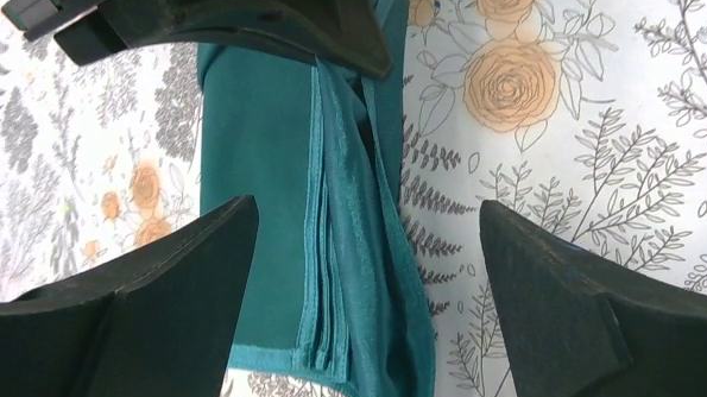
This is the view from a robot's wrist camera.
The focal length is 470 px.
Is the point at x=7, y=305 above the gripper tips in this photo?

No.

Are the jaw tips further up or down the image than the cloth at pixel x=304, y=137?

Down.

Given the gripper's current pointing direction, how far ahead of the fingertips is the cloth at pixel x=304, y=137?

0.076 m.

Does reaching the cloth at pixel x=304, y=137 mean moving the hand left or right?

Left.

